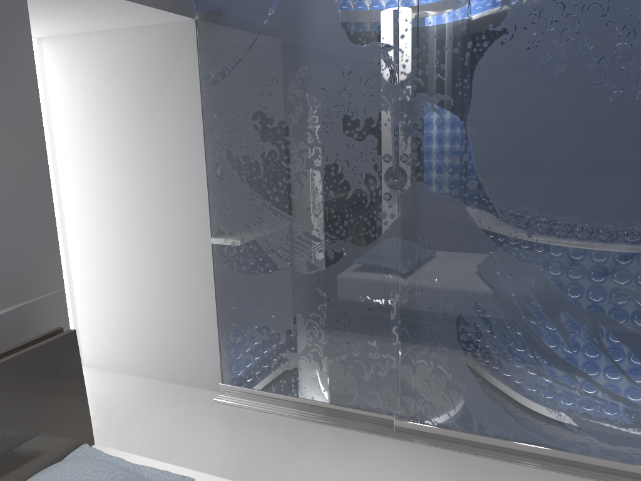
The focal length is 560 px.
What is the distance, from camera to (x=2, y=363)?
5.39 ft

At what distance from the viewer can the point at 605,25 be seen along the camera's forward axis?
2012 millimetres

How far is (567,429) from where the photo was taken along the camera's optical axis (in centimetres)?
236

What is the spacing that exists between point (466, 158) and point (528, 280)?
571 millimetres

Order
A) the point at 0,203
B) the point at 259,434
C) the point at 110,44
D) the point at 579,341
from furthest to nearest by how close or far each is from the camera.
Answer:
the point at 110,44 → the point at 259,434 → the point at 579,341 → the point at 0,203

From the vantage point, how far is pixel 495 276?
235cm

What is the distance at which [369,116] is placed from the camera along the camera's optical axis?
96.7 inches

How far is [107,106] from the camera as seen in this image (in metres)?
3.06

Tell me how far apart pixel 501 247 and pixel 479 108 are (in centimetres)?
58

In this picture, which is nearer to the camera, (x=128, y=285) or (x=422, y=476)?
(x=422, y=476)

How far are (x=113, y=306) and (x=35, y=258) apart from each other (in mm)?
1436

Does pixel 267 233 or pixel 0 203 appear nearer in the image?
pixel 0 203

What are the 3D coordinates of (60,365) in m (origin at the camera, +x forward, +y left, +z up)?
(1.83, 0.86, -0.41)

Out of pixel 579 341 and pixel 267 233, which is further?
pixel 267 233

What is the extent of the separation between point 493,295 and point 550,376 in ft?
1.34

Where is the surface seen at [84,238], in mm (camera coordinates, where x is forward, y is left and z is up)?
(3337, 1421, 13)

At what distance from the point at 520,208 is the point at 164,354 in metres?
2.16

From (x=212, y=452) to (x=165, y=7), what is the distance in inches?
80.9

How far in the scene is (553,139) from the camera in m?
2.16

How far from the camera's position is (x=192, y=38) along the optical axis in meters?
2.76

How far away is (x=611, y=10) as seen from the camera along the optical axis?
1.99 meters

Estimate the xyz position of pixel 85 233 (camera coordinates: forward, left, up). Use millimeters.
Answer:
(3325, 1408, 43)

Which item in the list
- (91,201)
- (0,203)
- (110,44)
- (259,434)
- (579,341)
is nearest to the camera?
(0,203)
